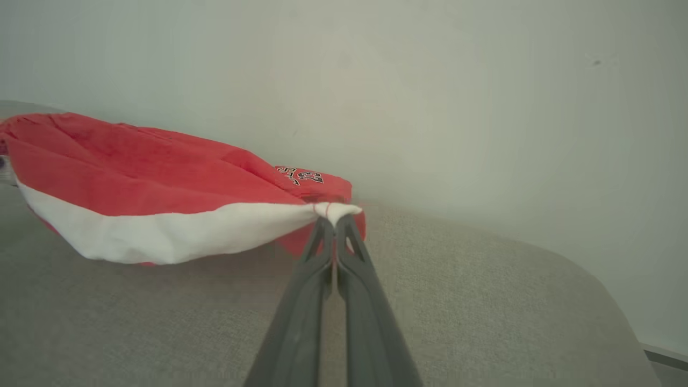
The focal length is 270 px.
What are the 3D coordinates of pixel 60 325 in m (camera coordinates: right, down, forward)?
(-0.214, 0.084, 0.181)

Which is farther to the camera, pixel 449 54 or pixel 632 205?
pixel 632 205

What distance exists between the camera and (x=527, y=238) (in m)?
0.480

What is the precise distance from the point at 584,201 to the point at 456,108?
0.868 ft

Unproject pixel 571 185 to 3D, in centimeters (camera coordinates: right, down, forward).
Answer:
(35.9, -4.5, 40.8)

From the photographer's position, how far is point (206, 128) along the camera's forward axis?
528 mm

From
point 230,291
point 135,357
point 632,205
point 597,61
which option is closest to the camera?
point 135,357

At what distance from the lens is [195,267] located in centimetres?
23.7

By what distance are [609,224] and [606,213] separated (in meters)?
0.026

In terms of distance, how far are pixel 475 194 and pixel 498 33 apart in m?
0.240

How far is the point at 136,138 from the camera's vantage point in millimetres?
266

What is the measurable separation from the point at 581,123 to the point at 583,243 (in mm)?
225

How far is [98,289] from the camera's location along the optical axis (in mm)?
205

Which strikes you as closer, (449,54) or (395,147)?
(449,54)

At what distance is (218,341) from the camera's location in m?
0.196

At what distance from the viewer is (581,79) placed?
1.082 feet

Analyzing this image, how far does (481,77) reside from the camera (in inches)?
14.19
